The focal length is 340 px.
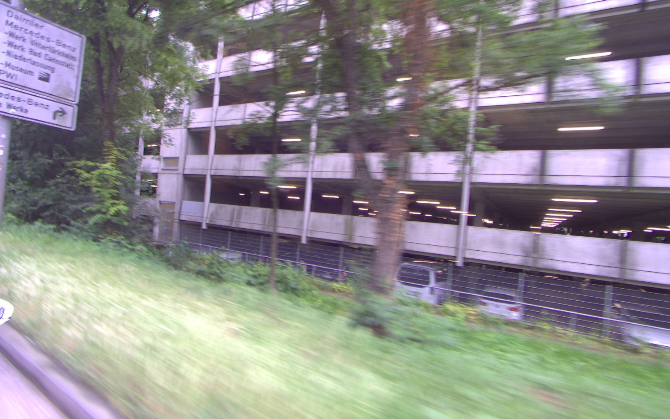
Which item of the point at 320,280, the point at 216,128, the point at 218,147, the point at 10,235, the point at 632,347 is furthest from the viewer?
the point at 218,147

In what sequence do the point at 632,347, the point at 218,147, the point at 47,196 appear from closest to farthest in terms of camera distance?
the point at 47,196 → the point at 632,347 → the point at 218,147

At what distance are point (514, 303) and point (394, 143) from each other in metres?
9.62

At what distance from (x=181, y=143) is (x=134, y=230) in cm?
1400

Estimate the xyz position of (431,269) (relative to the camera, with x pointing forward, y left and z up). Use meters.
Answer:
(14.84, -4.10, -2.07)

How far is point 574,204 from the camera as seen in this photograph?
15.7 meters

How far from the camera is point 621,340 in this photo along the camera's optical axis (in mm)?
11224

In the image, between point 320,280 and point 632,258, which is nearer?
point 632,258

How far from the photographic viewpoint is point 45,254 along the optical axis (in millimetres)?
5506

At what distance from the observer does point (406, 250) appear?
1468 cm

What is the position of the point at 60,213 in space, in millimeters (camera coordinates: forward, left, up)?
(11410, 9141, 180)

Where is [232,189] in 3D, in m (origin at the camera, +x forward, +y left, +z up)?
(25.98, 7.82, 2.11)

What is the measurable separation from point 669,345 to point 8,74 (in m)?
19.0

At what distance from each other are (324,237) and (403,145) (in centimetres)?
1146

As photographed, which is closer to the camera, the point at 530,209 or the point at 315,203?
the point at 530,209

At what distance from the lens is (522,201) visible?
16.7 metres

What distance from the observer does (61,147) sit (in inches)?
416

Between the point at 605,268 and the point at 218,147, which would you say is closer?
the point at 605,268

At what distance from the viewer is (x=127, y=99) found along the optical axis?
13662 mm

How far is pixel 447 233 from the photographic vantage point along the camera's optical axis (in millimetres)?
13826

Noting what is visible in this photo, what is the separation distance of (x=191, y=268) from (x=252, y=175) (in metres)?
5.82

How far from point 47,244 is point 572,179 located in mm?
14885

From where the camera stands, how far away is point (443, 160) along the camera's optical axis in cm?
1403
